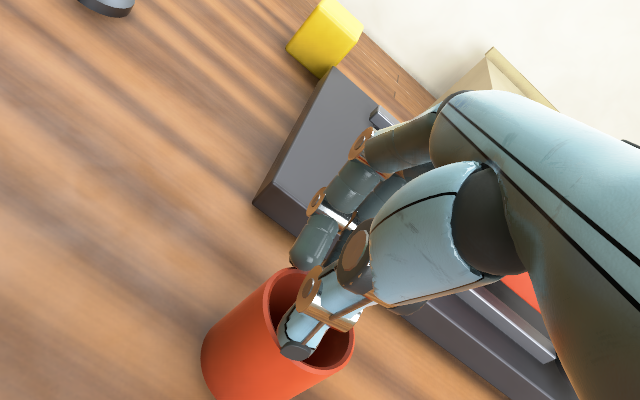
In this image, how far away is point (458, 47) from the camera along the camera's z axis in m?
2.985

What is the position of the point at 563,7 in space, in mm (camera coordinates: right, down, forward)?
(1381, -1092, 2743)

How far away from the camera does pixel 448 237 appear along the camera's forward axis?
0.108 metres

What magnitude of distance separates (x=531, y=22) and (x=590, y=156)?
124.18 inches

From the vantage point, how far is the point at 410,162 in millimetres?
179

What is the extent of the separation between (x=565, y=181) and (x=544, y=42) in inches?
126.27

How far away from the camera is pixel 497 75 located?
2.537 m

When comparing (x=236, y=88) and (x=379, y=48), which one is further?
(x=379, y=48)

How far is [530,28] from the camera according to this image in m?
2.840

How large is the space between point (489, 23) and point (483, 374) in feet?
9.587

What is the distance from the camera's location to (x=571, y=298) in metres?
0.069

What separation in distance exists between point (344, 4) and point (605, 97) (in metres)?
1.705

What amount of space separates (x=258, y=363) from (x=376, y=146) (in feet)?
0.320

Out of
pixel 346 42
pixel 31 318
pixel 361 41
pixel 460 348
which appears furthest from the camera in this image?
pixel 361 41

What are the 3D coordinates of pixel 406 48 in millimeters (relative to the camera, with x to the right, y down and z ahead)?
(546, -956, 3053)

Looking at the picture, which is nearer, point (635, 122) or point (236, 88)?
point (236, 88)

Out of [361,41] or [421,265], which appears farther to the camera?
[361,41]

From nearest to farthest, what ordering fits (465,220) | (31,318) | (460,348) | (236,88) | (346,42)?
(465,220) → (31,318) → (460,348) → (236,88) → (346,42)

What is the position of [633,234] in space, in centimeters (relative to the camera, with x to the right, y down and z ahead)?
(4.2, 0.5, 6.5)

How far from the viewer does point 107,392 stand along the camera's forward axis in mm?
186

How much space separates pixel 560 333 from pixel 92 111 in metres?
0.258

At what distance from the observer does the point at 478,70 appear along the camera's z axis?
2.596 m

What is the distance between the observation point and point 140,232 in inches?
9.35
